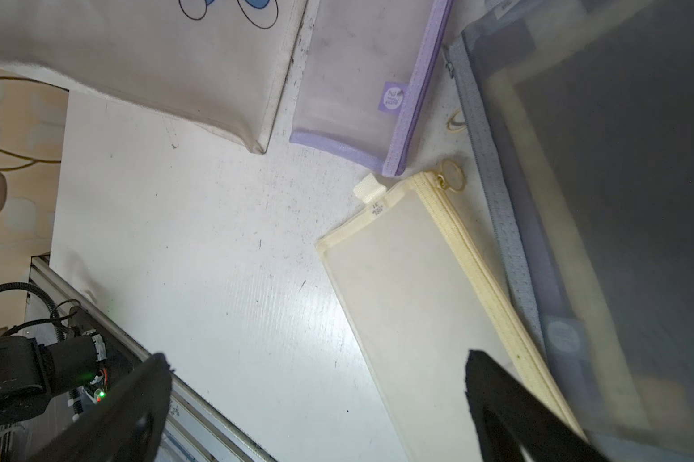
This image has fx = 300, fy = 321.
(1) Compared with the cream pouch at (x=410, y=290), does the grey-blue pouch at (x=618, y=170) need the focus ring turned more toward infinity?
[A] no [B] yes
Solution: [A] no
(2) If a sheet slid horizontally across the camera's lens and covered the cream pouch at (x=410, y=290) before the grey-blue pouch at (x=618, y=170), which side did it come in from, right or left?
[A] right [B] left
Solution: [B] left
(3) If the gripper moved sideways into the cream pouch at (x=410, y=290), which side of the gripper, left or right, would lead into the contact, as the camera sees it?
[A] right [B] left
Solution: [A] right
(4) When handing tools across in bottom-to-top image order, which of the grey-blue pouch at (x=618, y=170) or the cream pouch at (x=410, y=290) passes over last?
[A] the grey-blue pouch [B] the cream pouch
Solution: [A] the grey-blue pouch
